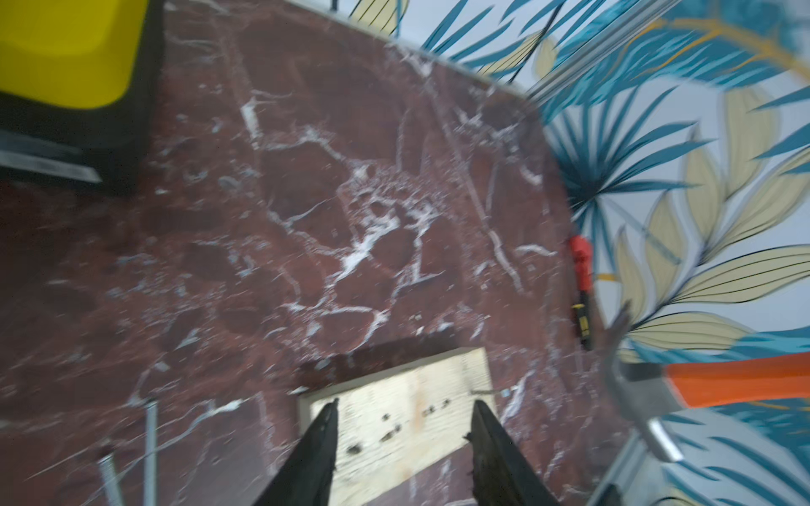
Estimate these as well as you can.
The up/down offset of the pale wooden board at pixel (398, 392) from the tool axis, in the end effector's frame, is 13.5 centimeters down.
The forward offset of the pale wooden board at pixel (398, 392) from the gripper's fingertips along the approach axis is 11.4 centimeters.
